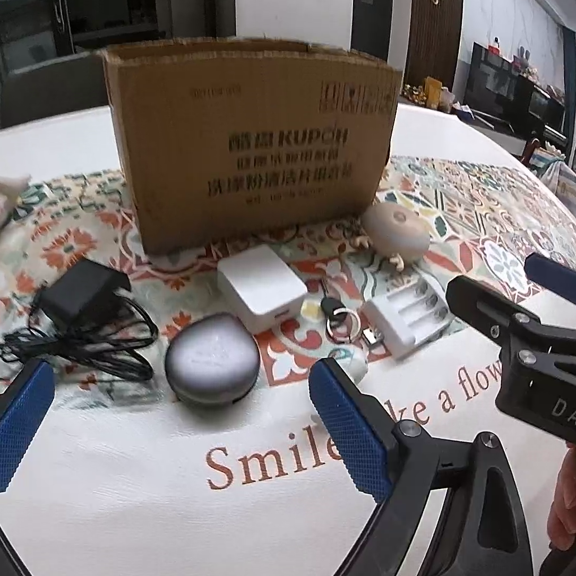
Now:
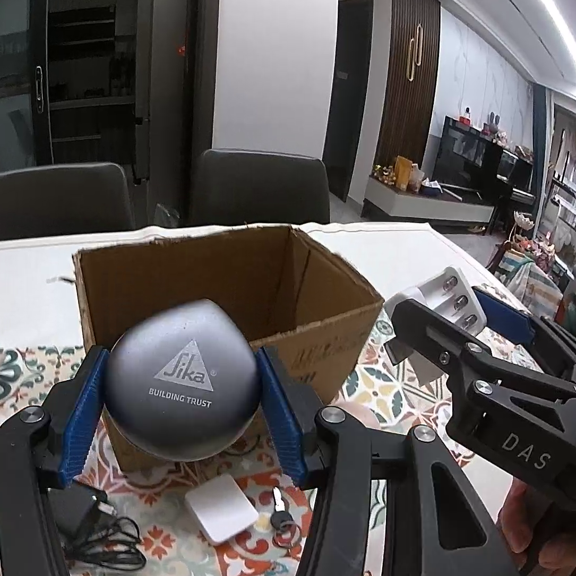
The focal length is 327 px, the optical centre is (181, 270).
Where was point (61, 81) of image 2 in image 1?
[80, 16]
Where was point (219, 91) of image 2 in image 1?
[239, 1]
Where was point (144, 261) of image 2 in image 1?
[168, 58]
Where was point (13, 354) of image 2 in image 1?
[39, 186]
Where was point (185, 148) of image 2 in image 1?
hidden
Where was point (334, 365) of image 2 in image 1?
[364, 128]
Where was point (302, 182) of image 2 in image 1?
hidden
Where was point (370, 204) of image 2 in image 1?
hidden
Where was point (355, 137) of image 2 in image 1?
[384, 59]
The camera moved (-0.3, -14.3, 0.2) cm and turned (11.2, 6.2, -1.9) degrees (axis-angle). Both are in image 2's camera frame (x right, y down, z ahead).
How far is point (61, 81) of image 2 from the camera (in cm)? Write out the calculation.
Same point in image 1: (80, 16)
Lens distortion: too large to triangulate
Depth ≈ 266.4 cm
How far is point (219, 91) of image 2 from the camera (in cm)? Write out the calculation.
Same point in image 1: (239, 1)
Lens distortion: too large to triangulate
Depth ≈ 123.0 cm
